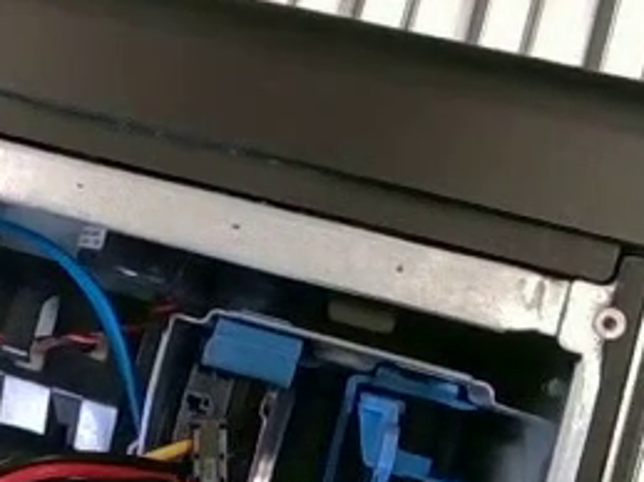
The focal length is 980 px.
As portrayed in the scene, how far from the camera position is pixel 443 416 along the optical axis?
8.54 inches

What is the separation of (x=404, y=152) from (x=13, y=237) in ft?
0.362

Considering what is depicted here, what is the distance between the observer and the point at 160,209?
0.167m

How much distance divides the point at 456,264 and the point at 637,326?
29 mm

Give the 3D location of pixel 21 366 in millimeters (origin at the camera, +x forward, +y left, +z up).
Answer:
(228, 72, -30)

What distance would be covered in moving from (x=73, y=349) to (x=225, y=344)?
0.072 metres

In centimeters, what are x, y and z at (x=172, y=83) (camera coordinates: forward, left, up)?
(16.9, 2.6, 2.7)

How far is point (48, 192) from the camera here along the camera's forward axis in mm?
167

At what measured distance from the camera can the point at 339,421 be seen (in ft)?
0.698

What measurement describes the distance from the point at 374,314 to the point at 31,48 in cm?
7.6

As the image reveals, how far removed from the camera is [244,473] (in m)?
0.185

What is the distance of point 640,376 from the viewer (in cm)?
33.6

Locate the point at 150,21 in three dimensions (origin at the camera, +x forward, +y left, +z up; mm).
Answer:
(171, 30, 39)

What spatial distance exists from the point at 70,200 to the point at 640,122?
9.4 centimetres

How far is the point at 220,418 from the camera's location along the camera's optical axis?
180mm

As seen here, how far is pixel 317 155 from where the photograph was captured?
0.166 metres

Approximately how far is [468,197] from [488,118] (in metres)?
0.014

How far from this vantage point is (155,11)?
0.562 ft
